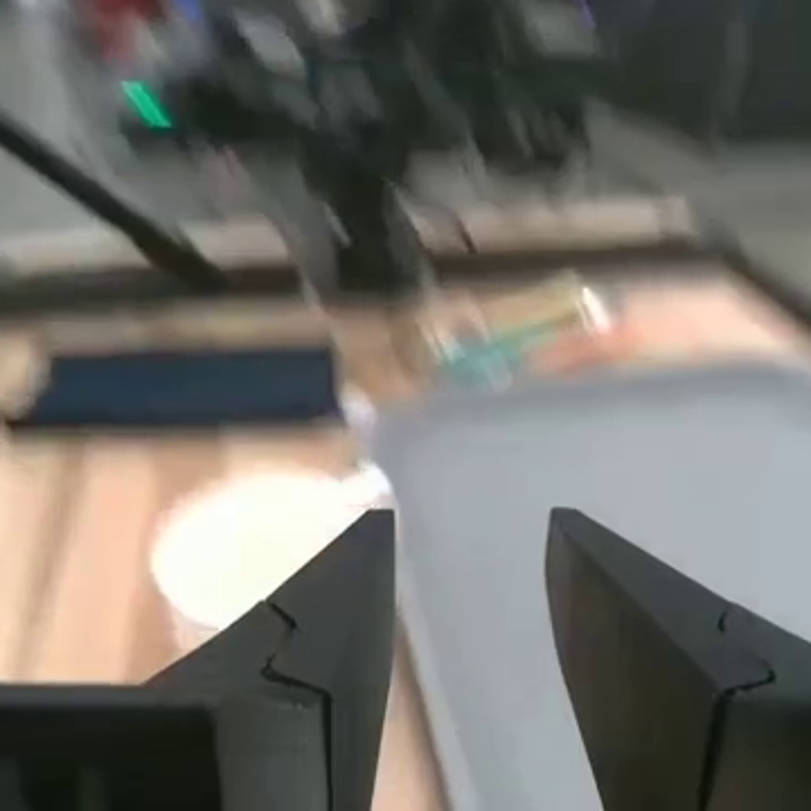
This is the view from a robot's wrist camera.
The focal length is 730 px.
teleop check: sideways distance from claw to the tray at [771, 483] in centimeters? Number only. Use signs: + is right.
22.0
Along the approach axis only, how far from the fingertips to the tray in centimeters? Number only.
31.4
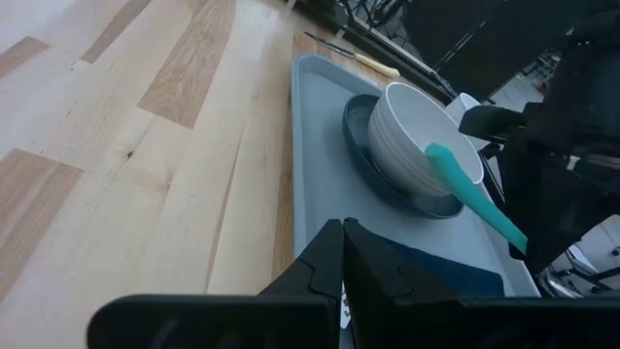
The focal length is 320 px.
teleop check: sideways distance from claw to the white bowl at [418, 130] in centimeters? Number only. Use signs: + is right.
13.5
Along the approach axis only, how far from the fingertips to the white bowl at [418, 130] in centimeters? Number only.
32.5
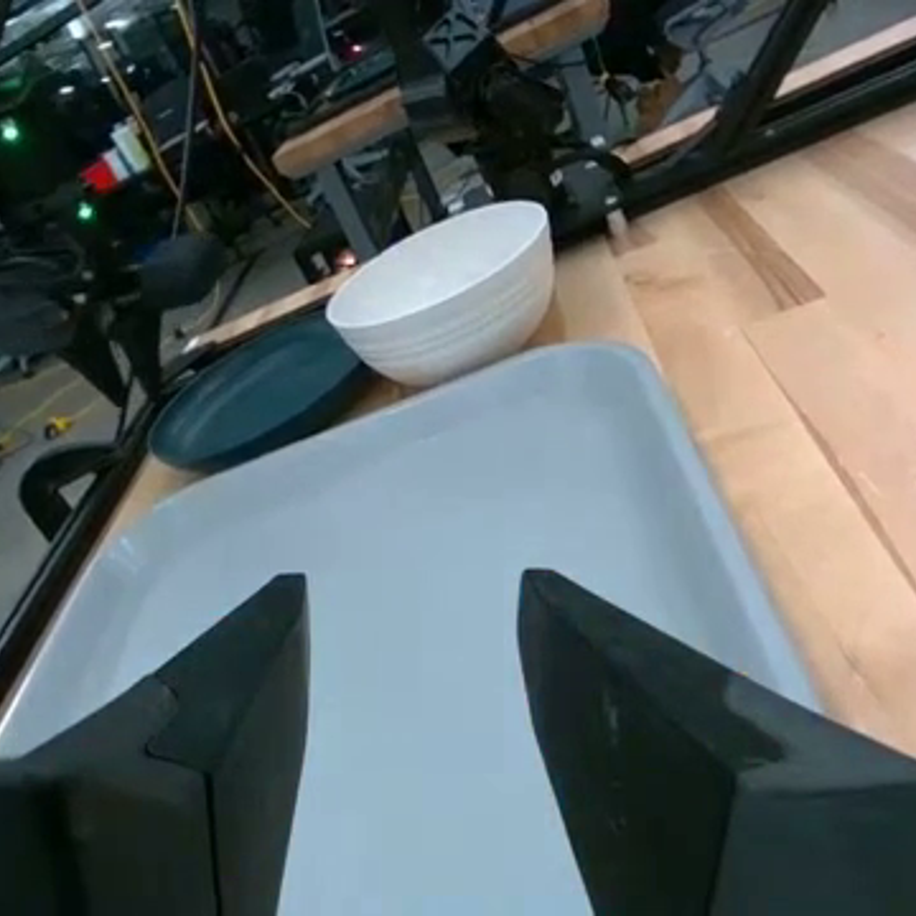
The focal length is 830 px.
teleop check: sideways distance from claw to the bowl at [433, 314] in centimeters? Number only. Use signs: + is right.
3.8
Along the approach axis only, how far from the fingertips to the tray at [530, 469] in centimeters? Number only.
29.9
